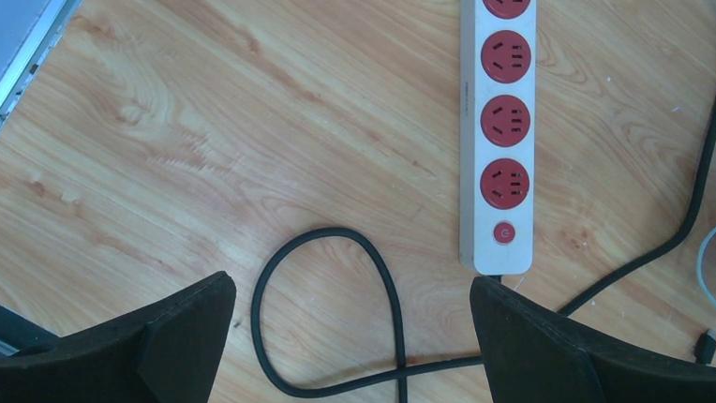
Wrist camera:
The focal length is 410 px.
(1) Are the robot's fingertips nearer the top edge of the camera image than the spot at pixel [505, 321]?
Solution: Yes.
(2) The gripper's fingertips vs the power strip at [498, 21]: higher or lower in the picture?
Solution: In the picture, the gripper's fingertips appear lower than the power strip at [498, 21].
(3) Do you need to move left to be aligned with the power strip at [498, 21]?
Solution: no
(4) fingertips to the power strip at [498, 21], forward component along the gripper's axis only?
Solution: About 21.3 cm along the axis.
